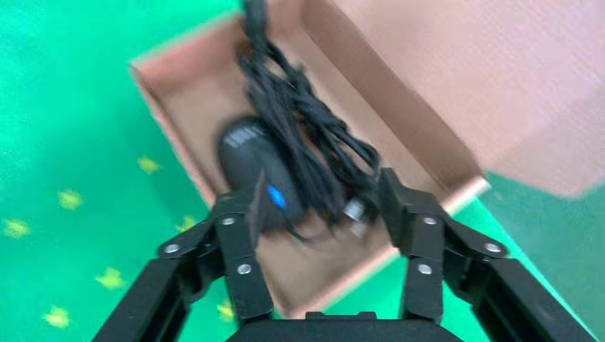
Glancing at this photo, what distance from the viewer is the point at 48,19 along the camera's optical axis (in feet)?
1.019

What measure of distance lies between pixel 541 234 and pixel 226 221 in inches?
12.64

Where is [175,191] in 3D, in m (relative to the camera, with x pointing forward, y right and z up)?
(0.261, -0.109, -0.014)

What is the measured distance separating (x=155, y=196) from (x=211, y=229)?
0.555 ft

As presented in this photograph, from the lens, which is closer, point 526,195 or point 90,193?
point 90,193

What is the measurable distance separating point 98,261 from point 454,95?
0.292 m

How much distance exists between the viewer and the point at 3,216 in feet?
0.771

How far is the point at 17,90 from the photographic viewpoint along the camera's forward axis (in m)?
0.277

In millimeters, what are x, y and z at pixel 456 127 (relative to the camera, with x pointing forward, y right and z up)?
(231, 114, 35)

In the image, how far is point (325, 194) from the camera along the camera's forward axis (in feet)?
0.801

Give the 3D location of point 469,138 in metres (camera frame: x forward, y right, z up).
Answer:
(0.228, 0.121, 0.027)

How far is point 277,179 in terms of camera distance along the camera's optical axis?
0.787 ft

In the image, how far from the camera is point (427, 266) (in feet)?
0.296

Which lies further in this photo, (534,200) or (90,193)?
(534,200)

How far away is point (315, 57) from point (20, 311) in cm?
30.8

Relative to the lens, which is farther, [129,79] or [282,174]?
[129,79]

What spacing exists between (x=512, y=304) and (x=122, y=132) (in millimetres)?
299

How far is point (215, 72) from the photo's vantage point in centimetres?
29.1

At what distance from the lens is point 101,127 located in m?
0.274

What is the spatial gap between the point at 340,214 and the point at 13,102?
0.302 meters

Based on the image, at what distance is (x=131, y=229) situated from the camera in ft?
0.803
